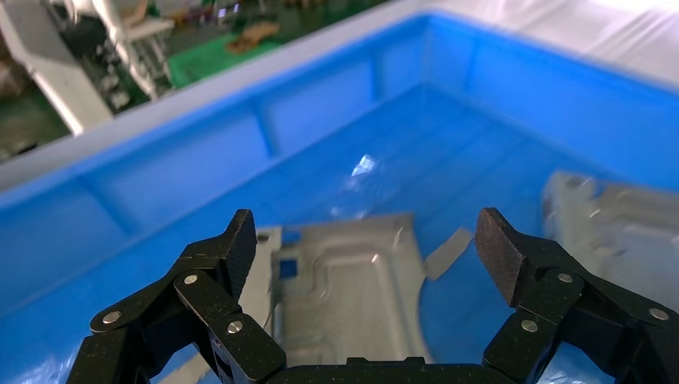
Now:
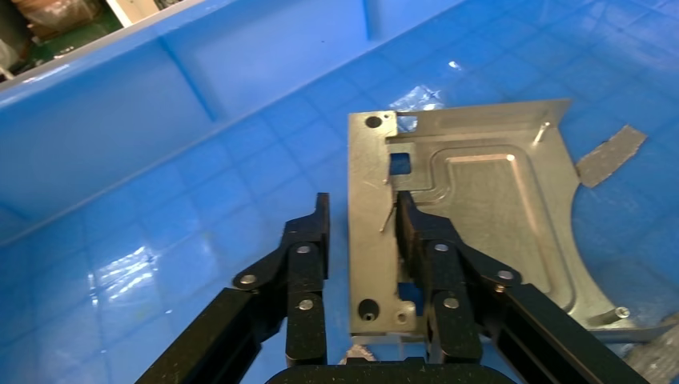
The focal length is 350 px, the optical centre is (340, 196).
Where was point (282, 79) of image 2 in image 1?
[193, 194]
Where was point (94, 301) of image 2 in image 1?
out of view
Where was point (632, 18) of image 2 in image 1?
[466, 140]
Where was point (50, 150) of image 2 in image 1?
out of view
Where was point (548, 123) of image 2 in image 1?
[401, 229]
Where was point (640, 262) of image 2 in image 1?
[465, 339]
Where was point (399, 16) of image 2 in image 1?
[295, 138]
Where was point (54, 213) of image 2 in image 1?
out of view
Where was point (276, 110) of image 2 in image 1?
[189, 221]
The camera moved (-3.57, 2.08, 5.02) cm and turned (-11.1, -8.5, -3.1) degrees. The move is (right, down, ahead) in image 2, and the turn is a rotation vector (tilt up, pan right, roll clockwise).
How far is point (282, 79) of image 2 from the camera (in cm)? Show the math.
In image 1: (193, 194)
Lens distortion: small
Without the rotation = (193, 194) rotated by (11.1, 8.5, 3.1) degrees = (251, 121)
Disparity in y = 121 - 79 = 42 px
Pixels from centre = 121 - 196 = -75 px
Depth = (focal length * move down - pixels from centre * move ahead) / disparity = (350 * 2.08 - (-75) * 5.02) / 42 = (728 - (-376.5)) / 42 = 1104.5 / 42 = 26.3 cm
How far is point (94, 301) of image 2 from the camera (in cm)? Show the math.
In image 1: out of view, so can't triangulate
Depth by eye: about 20.2 cm
